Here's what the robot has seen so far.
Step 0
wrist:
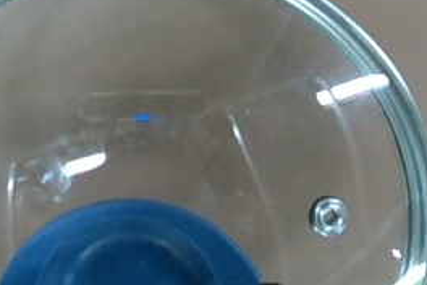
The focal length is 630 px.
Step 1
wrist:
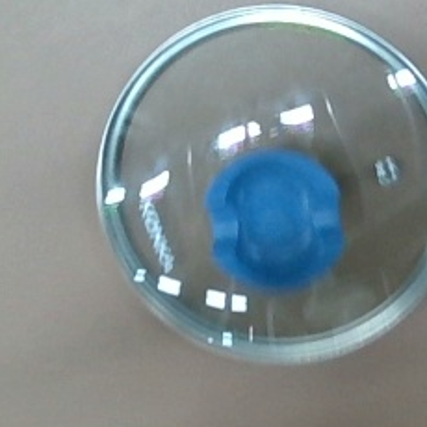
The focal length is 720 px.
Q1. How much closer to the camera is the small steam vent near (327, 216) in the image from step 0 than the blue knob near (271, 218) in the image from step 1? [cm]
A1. 4 cm

